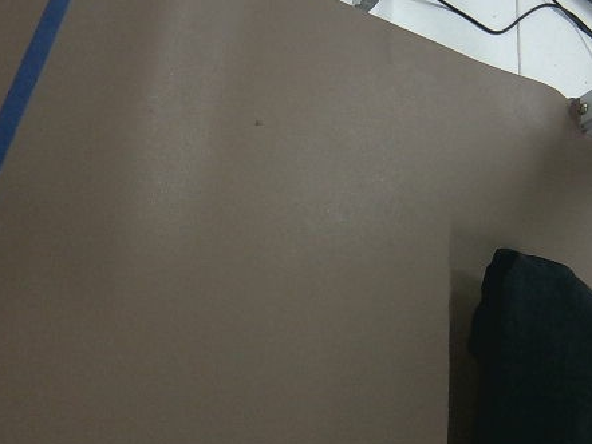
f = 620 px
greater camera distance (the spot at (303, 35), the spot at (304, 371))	the spot at (303, 35)
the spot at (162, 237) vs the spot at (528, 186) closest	the spot at (162, 237)
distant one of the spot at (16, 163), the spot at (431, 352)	the spot at (431, 352)
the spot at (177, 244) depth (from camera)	12.5 inches
